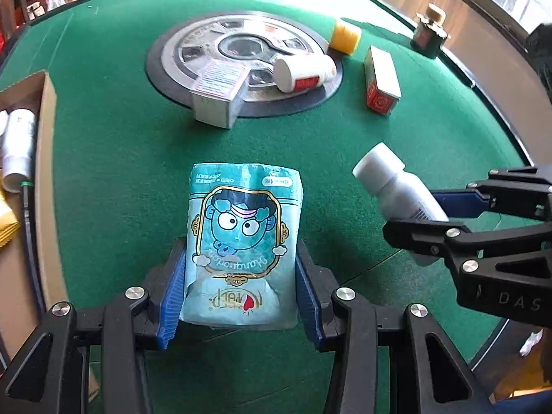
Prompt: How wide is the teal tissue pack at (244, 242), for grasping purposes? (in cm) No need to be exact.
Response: 5 centimeters

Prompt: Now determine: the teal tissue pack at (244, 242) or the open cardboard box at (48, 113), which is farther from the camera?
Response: I'd go with the open cardboard box.

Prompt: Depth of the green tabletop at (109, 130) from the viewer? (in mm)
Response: The green tabletop at (109, 130) sits about 208 millimeters away.

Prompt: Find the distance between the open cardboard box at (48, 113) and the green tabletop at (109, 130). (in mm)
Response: Just about 72 millimeters.

